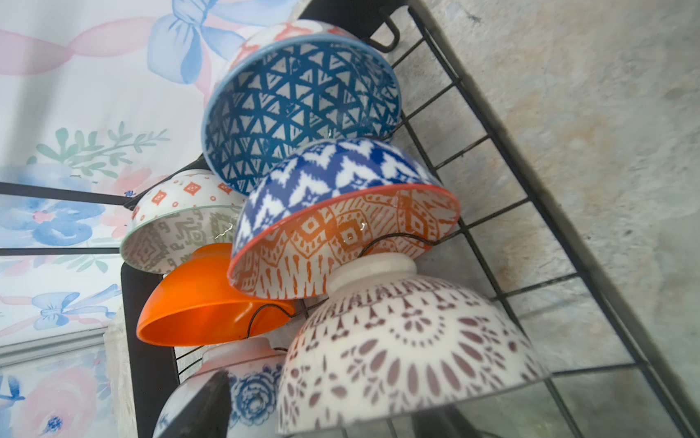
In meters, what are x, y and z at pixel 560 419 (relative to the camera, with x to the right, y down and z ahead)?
(0.105, 0.095, 0.149)

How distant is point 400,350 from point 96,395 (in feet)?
2.559

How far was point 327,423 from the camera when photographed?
0.079m

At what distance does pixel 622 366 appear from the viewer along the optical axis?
0.139 m

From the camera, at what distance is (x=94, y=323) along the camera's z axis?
0.536m

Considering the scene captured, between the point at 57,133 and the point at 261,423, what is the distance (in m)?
0.335

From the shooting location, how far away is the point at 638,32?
0.483ft

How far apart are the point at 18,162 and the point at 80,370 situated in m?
0.514

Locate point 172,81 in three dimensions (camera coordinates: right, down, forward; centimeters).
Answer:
(-19.0, -13.7, 28.0)

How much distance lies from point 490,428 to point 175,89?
0.385m

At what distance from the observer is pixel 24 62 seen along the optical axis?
0.206 metres

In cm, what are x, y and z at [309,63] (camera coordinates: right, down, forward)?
(-2.6, -8.7, 16.7)

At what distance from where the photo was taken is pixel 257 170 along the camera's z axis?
0.631ft

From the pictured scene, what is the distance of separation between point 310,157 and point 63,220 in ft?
1.399

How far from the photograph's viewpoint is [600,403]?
141 millimetres

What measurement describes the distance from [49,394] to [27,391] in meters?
0.034

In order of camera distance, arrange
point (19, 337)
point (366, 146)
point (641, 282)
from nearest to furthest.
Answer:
point (366, 146) < point (641, 282) < point (19, 337)

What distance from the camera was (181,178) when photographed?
186 mm

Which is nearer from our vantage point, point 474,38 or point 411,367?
point 411,367

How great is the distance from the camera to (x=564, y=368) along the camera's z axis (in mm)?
148

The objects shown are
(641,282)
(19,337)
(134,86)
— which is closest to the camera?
(641,282)

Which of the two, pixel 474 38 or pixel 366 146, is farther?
pixel 474 38

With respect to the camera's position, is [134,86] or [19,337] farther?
[19,337]
